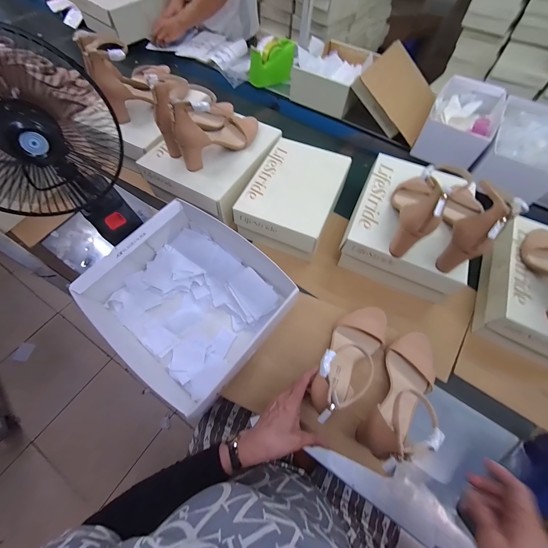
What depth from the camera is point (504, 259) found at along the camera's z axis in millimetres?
553

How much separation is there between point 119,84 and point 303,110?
604 millimetres

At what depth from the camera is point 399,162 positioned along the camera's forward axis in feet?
2.170

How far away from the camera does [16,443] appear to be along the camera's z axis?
105.8 cm

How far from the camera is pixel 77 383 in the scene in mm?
1195

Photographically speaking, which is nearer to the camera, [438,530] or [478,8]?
[438,530]

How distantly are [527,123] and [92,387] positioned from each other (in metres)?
1.847

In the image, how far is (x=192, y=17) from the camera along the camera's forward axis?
1.010m

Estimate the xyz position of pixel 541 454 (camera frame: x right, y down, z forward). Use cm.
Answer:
(42.3, 28.5, 40.5)

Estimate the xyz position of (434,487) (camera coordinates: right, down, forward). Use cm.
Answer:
(26.2, 35.0, 41.9)

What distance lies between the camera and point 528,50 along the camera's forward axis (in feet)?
4.676

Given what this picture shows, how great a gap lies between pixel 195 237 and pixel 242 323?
225 mm

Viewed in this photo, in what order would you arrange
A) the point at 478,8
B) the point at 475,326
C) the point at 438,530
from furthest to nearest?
the point at 478,8 → the point at 475,326 → the point at 438,530

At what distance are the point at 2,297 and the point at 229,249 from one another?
161.6 cm

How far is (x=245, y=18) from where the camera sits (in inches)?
44.32

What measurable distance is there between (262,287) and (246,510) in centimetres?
35.2

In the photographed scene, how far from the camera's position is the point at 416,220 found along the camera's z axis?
1.420 feet

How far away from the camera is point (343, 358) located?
0.446 meters

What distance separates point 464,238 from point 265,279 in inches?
14.42

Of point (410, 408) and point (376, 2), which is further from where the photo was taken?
point (376, 2)

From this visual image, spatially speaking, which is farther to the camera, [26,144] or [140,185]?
[140,185]

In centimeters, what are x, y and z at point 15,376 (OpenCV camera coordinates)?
(-120.0, 47.8, 118.9)

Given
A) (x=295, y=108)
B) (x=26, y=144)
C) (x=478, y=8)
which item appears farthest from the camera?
(x=478, y=8)
